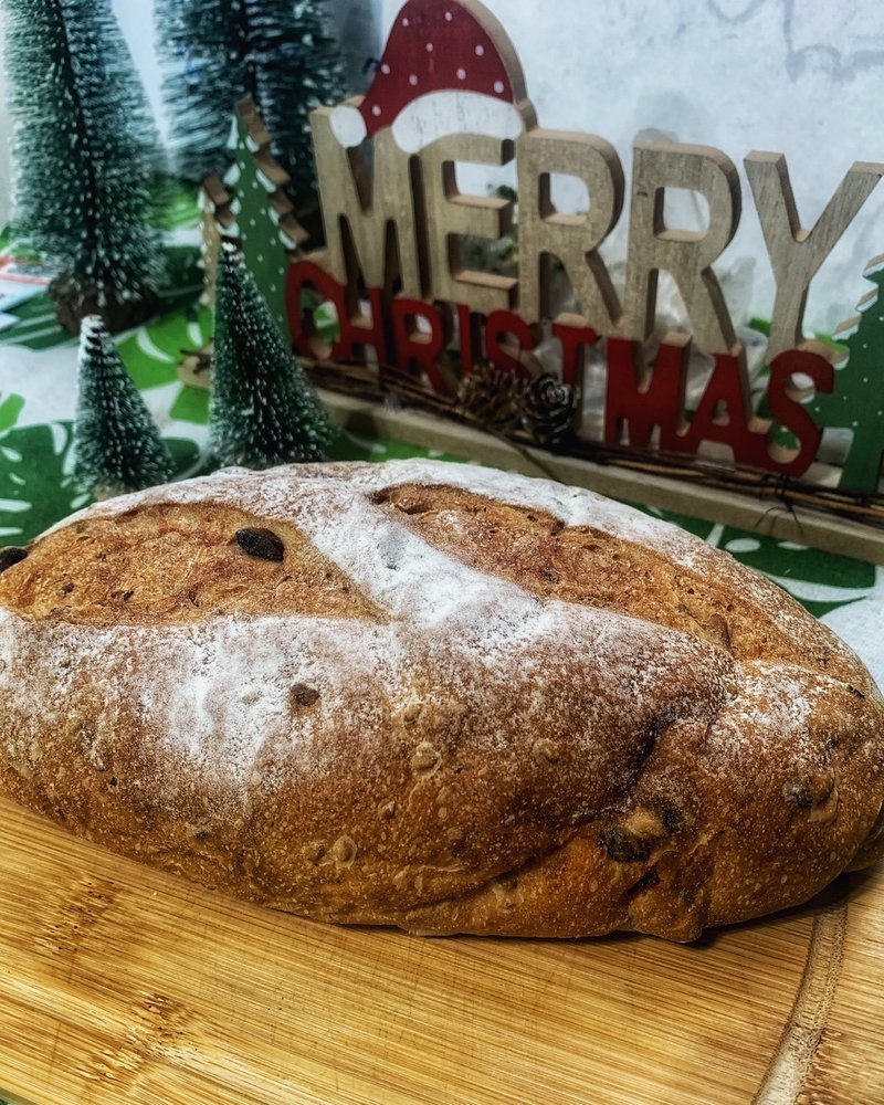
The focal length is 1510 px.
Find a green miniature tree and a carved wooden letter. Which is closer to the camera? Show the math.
Green miniature tree: pixel (263, 213), depth ≈ 54.2 cm
Carved wooden letter: pixel (680, 242), depth ≈ 46.7 cm
Depths: 46.7 < 54.2
Closer: carved wooden letter
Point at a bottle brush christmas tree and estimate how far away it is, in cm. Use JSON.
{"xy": [258, 381], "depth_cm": 49.7}
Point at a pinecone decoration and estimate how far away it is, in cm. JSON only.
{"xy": [491, 397], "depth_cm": 52.0}
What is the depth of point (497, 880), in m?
0.365
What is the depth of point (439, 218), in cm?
50.3
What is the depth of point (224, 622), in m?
0.378
